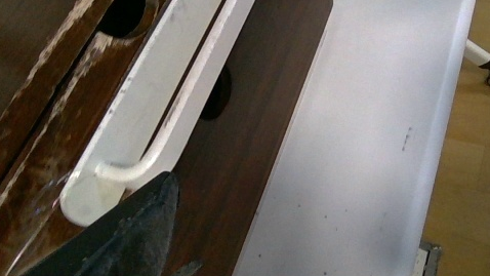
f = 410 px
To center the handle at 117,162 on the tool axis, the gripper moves 9.3 centimetres to the left and 4.2 centimetres down.
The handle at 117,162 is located 12.4 centimetres from the end effector's fingertips.
